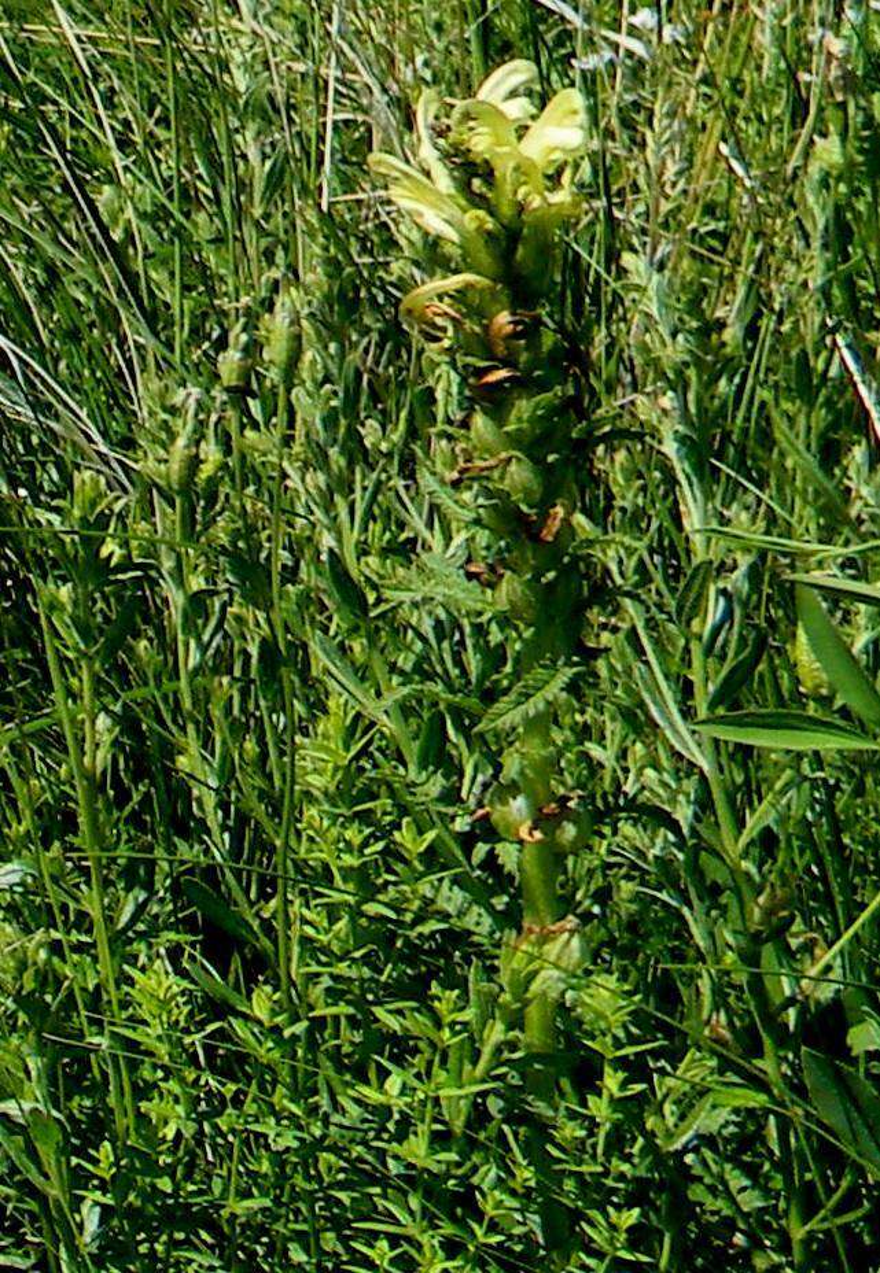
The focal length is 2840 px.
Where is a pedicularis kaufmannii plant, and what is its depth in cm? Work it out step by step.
Position in the image: (511, 456)
Opposite edges: (486, 85), (544, 1089)
Span in pixels = √((544 - 486)² + (1089 - 85)²) = 1006 px
True span ≈ 23.4 cm
Distance from the camera = focal length × true span / span in pixels = 2840 × 23.4 / 1006 = 66.1 cm
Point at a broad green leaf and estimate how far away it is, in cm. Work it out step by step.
Position in the image: (784, 731)
Opposite edges: (695, 723), (877, 744)
Span in pixels = √((877 - 695)² + (744 - 723)²) = 183 px
True span ≈ 3.8 cm
Distance from the camera = focal length × true span / span in pixels = 2840 × 3.8 / 183 = 59.0 cm
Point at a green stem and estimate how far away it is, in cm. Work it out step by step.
Position in the image: (95, 862)
Opposite edges: (41, 598), (124, 1141)
Span in pixels = √((124 - 41)² + (1141 - 598)²) = 549 px
True span ≈ 13.5 cm
Distance from the camera = focal length × true span / span in pixels = 2840 × 13.5 / 549 = 69.8 cm
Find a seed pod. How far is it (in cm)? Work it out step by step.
Position in the image: (282, 336)
Opposite edges: (282, 379), (284, 291)
Span in pixels = √((284 - 282)² + (379 - 291)²) = 88 px
True span ≈ 2.3 cm
Distance from the camera = focal length × true span / span in pixels = 2840 × 2.3 / 88 = 74.2 cm
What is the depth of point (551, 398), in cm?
65.2
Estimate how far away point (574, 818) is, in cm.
67.8
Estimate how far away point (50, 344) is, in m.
0.98
